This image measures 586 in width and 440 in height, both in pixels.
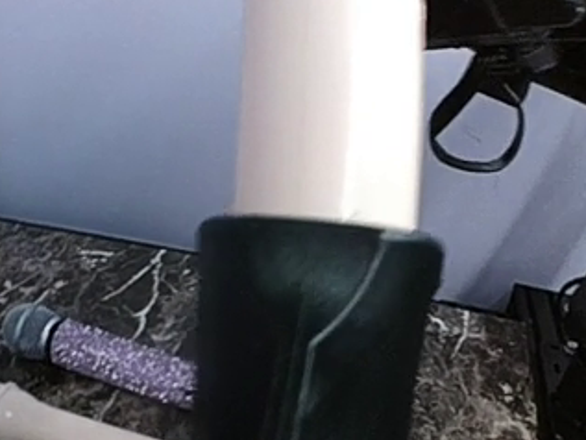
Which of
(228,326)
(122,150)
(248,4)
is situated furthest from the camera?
(122,150)

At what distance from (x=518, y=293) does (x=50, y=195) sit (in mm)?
600

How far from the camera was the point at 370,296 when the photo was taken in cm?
8.7

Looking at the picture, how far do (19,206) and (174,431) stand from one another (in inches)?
19.01

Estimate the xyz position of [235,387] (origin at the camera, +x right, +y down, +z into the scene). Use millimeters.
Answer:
(-7, 22, 82)

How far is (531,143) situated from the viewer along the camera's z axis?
26.08 inches

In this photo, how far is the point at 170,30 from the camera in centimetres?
67.9

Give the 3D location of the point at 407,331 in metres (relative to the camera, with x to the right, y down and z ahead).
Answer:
(0.017, 0.016, 0.090)

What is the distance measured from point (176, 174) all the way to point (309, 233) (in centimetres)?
67.9

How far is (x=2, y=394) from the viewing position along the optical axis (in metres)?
0.412

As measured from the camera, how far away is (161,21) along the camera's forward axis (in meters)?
0.676

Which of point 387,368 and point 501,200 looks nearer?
point 387,368

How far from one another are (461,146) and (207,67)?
0.289 metres

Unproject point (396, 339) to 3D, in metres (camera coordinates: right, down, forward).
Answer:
(0.015, 0.017, 0.088)

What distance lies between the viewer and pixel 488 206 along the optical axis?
27.58 inches

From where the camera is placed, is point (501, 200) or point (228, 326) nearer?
point (228, 326)

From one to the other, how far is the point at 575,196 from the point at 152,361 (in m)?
0.498

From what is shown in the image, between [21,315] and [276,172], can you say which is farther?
[21,315]

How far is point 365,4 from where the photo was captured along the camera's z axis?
0.331 feet

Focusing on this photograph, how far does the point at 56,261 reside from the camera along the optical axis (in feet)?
2.174

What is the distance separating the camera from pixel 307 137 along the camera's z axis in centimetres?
10.0

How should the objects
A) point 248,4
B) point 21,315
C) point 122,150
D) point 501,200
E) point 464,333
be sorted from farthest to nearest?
point 122,150
point 501,200
point 464,333
point 21,315
point 248,4

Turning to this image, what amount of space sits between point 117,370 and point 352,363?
436 mm
